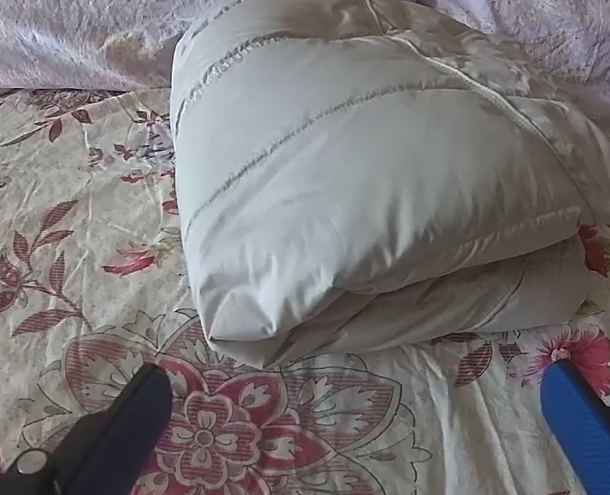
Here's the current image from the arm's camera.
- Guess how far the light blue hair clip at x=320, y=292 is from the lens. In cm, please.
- Not in the image.
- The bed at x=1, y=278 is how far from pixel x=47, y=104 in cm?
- 26.9 centimeters.
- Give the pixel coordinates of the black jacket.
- Not in this picture.
